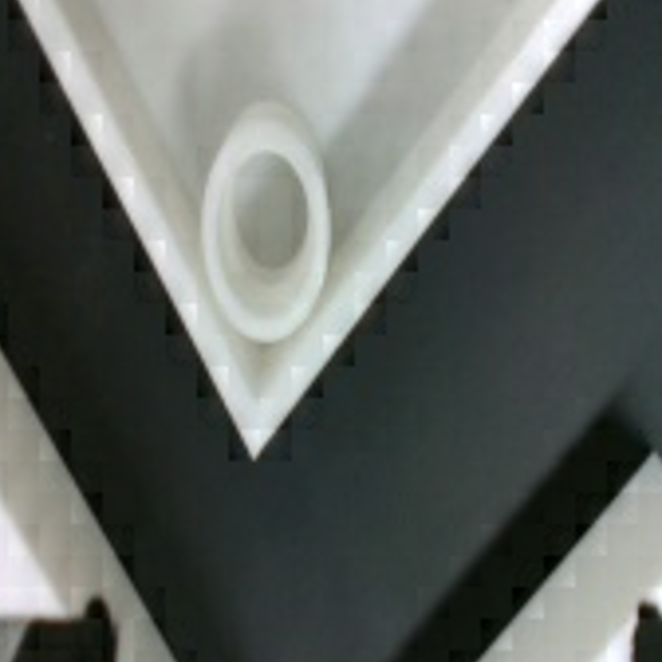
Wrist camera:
1. Distance from the spot at (537,656) to the spot at (104,104), in millimeters? No need to be exact.
157 millimetres
2. Next: the spot at (537,656) or the spot at (104,104), which is closer to the camera?
the spot at (104,104)
3. The spot at (427,104) is how far from the camera, in millimeters? No need to be exact.
183 millimetres
4. What's the straight distance from the spot at (183,9) over to the spot at (37,191), in millimeters? No need to be exact.
53 millimetres
5. Guess how far the spot at (183,9) is from the lens. (in millimeters) No need to be exact.
175 millimetres
6. I need the actual distance from the spot at (577,124) to the spot at (427,104), not the on-screen one. (in millimeters) No need to be exact.
46 millimetres
7. Say the depth of the spot at (37,191). (in millimeters) No need to be exact.
183 millimetres
